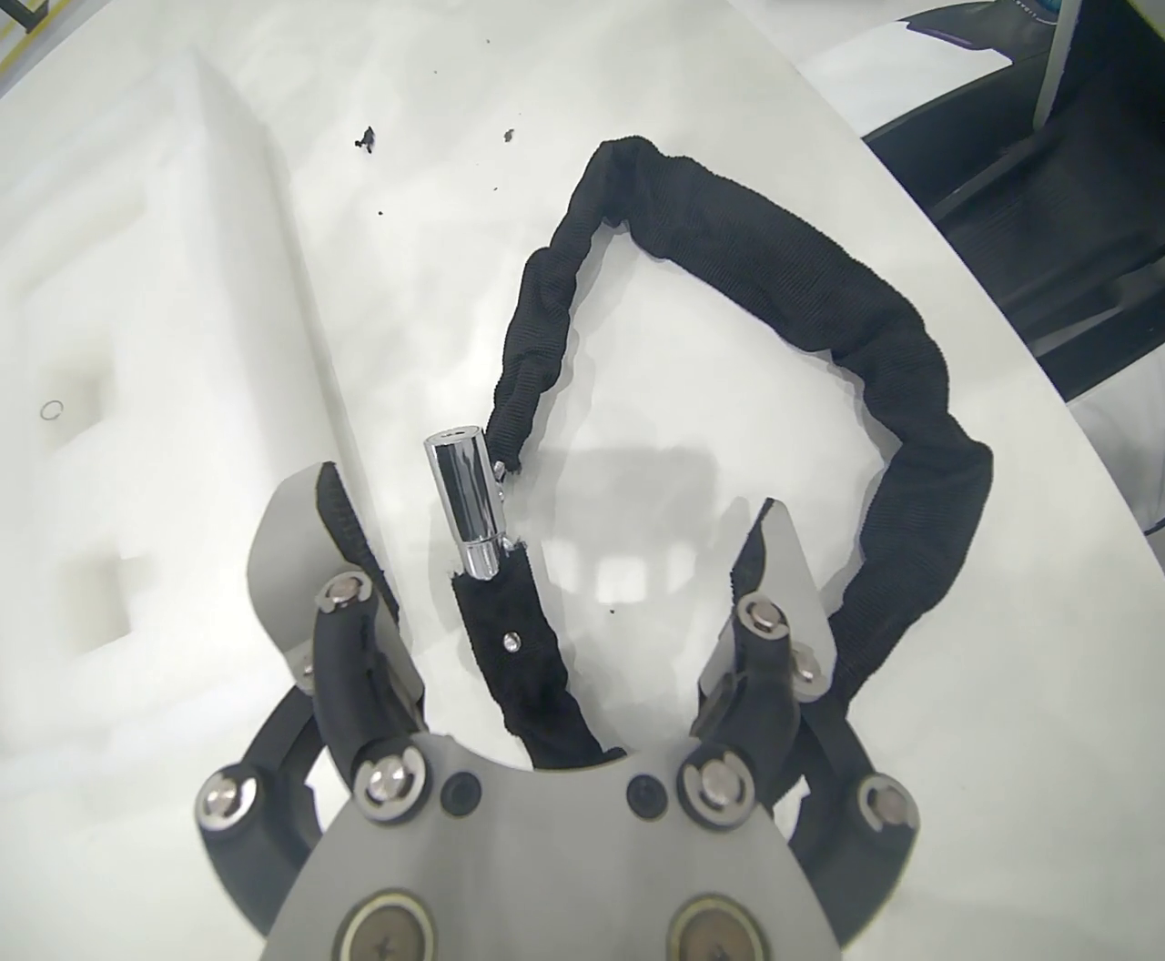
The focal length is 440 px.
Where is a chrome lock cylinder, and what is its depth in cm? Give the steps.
Position in the image: (466, 510)
Edge pixels: (453, 429), (497, 572)
Span in the image = √((497 − 453)² + (572 − 429)²) = 150 px
Real span ≈ 4.8 cm
Depth = focal length × real span / span in the image = 440 × 4.8 / 150 = 14.1 cm
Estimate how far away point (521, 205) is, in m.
0.191
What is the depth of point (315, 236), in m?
0.208
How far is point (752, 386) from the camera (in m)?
0.162
